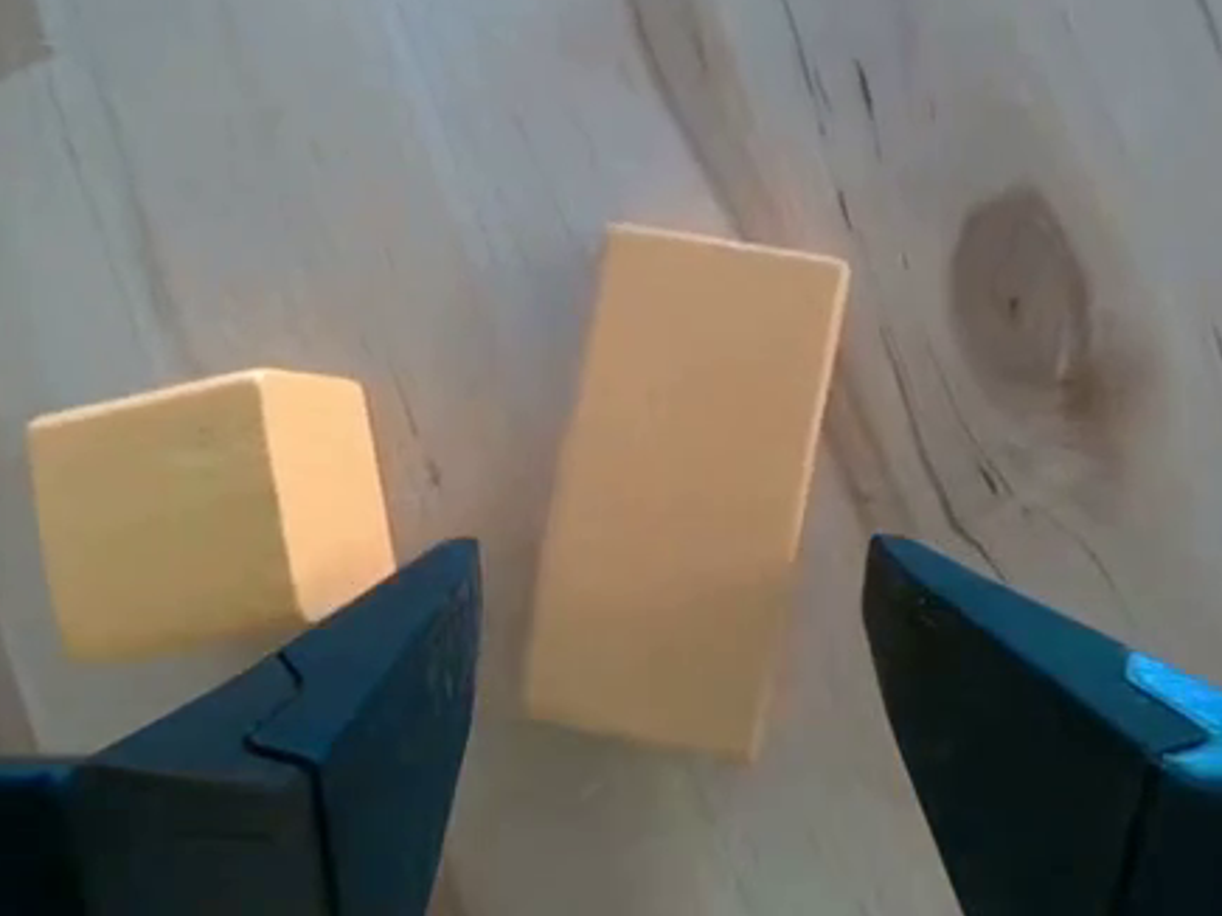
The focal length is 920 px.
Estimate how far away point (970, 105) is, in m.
0.119
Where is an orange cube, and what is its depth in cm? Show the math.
Location: (209, 507)
Edges: (185, 384), (233, 638)
Apparent span = √((233 - 185)² + (638 - 384)²) = 258 px
Actual span ≈ 2.9 cm
Distance = focal length · actual span / apparent span = 920 · 2.9 / 258 = 10.3 cm
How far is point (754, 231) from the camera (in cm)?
12.3
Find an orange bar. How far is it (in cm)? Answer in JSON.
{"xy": [684, 484], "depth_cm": 9.8}
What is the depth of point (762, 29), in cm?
12.3
